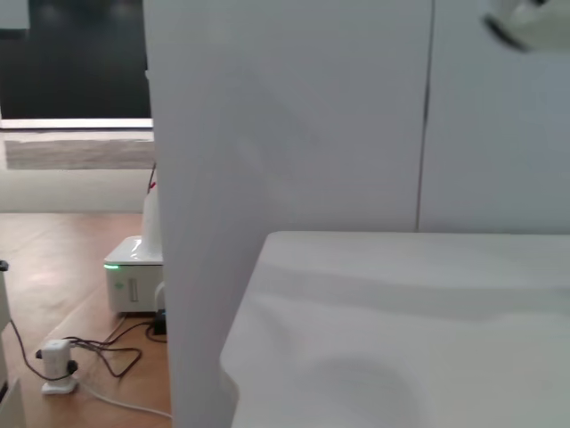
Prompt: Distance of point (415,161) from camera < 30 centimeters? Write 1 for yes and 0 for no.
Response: 0

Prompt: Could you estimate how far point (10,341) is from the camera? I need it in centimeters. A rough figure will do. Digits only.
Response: 168

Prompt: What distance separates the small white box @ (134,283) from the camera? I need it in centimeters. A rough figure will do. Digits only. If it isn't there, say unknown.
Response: 182

